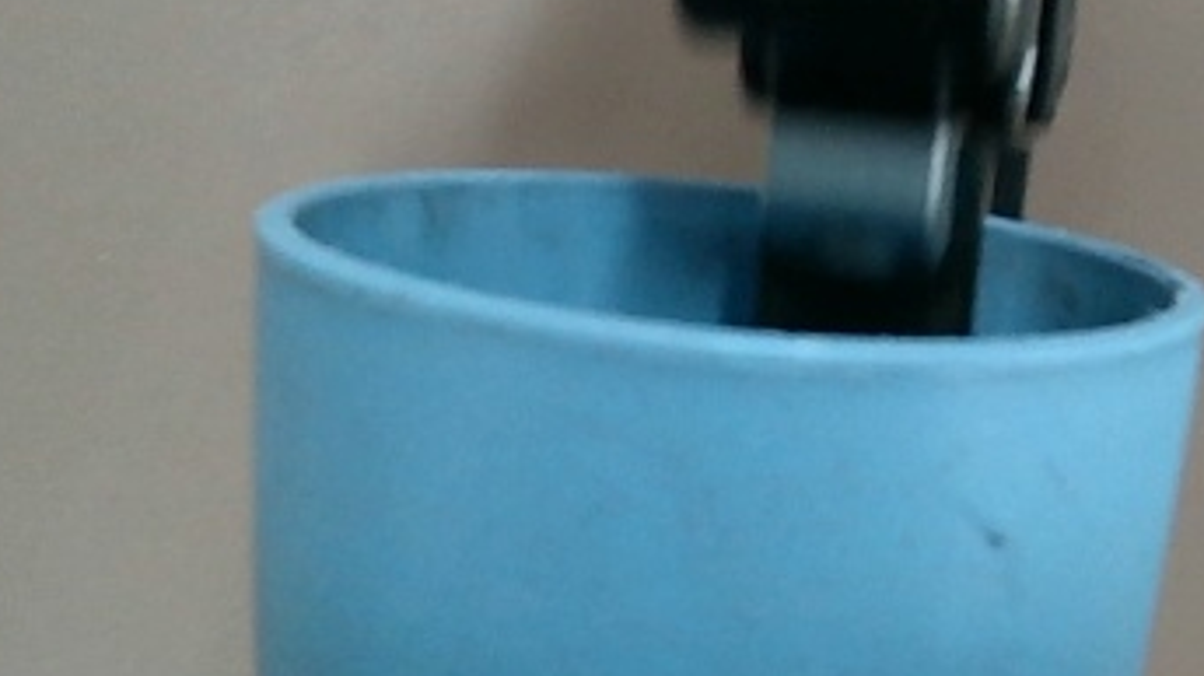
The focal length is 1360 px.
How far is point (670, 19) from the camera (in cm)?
47.7
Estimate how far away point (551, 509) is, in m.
0.09
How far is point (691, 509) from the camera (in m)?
0.09
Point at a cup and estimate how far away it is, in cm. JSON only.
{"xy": [705, 646], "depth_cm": 8.8}
